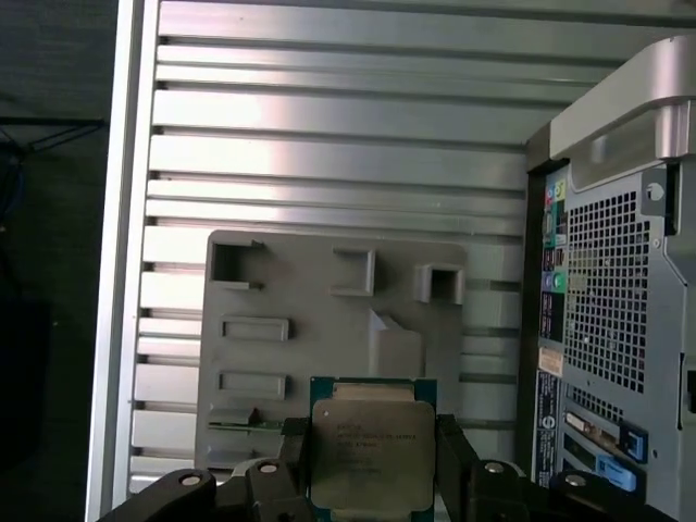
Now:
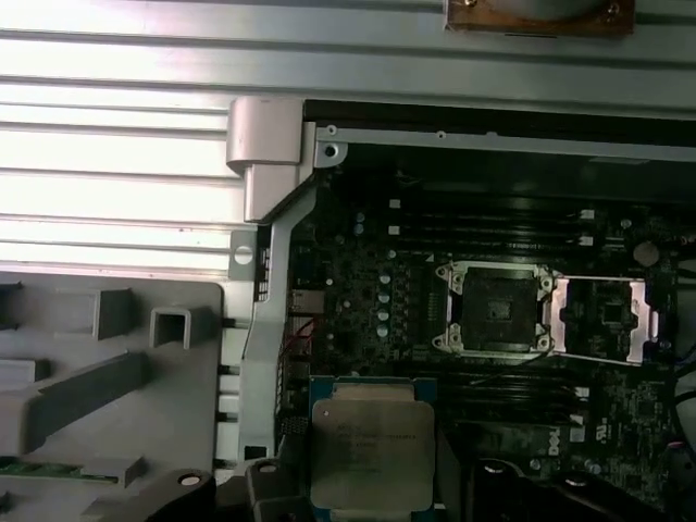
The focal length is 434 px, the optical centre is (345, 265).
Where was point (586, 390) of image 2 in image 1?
out of view
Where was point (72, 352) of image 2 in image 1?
[317, 312]
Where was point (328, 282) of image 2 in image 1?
hidden
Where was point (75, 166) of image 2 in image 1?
[315, 129]
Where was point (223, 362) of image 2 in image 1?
[469, 324]
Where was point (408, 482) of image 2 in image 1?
moved
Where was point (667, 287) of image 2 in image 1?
out of view
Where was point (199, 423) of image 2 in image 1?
[444, 382]
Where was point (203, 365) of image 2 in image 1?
[449, 325]
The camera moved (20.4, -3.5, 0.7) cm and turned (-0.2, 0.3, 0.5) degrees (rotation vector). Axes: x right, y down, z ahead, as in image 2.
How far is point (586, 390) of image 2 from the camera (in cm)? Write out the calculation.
Same point in image 1: out of view, so can't triangulate
Depth: about 32.1 cm
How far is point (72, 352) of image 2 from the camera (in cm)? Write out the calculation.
Same point in image 1: (317, 312)
Lens distortion: small
With the camera's turn undone = (317, 312) rotated by (0.2, -0.3, -0.5) degrees = (315, 311)
Parallax in x = 315 - 72 = 243 px
Pixels from centre = 315 - 345 = -30 px
Depth = (focal length * move right - pixels from centre * move ahead) / parallax = (434 * 20.4 - (-30) * 0.7) / 243 = (8853.6 - (-21)) / 243 = 8874.6 / 243 = 36.5 cm
